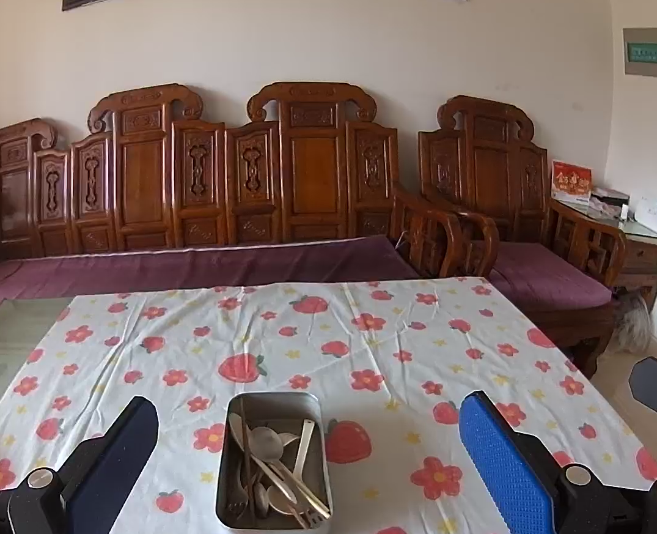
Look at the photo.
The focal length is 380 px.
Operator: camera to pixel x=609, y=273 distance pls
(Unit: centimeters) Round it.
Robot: roughly 121cm
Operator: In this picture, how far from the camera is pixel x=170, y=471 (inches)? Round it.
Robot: roughly 16in
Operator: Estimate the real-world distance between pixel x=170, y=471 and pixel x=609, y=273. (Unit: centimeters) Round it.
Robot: roughly 159cm
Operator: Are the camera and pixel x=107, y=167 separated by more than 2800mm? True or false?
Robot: false
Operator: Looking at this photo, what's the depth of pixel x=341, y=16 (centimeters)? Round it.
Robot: roughly 133cm
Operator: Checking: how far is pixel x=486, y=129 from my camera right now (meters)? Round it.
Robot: roughly 1.53m
